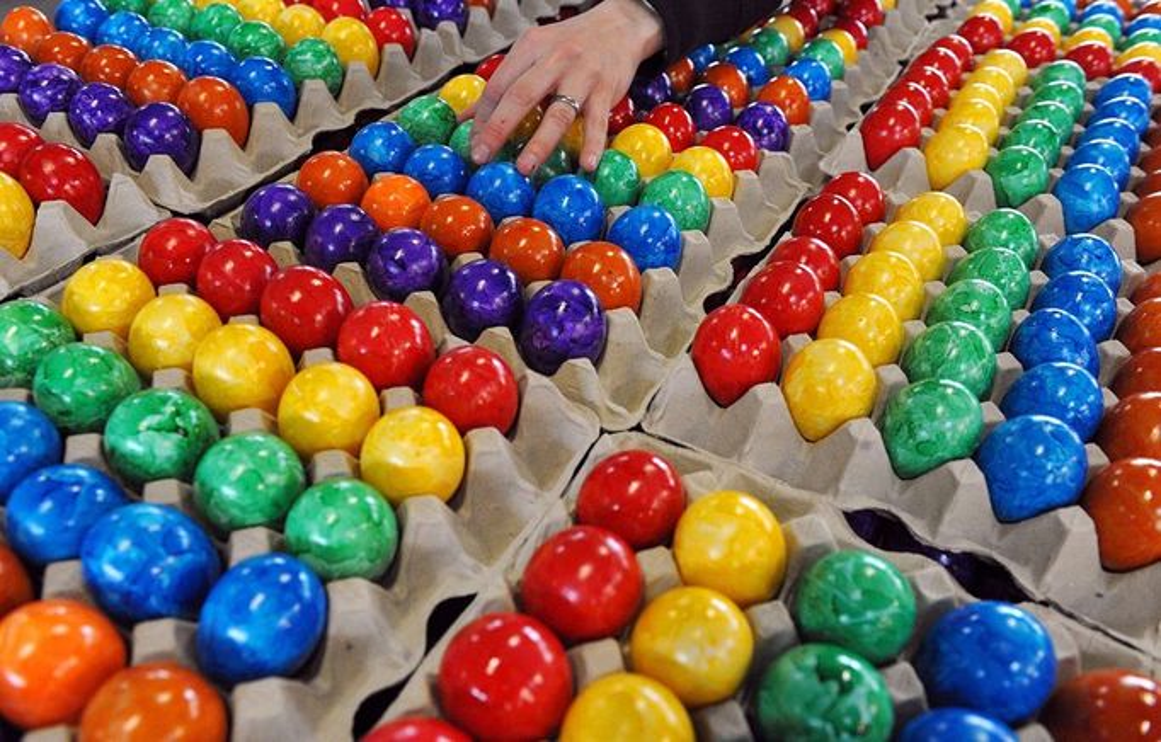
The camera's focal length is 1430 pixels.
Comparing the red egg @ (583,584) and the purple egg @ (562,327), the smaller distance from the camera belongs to the red egg.
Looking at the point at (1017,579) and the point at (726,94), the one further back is the point at (726,94).
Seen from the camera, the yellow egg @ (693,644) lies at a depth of 504 mm.
